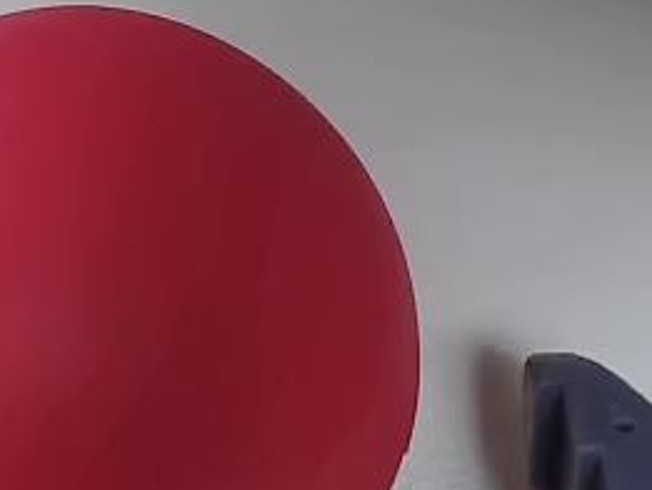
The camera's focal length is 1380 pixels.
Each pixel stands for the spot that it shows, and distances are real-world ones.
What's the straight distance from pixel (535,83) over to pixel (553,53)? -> roughly 0.4 centimetres
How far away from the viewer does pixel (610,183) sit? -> roughly 15.3 centimetres
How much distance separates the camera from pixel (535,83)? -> roughly 15.7 centimetres
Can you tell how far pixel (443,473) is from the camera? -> roughly 14.4 centimetres
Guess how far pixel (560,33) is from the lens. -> roughly 15.8 centimetres
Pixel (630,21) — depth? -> roughly 15.8 centimetres
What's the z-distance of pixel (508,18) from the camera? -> roughly 15.9 centimetres
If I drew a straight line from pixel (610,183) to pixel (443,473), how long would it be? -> roughly 3.8 centimetres
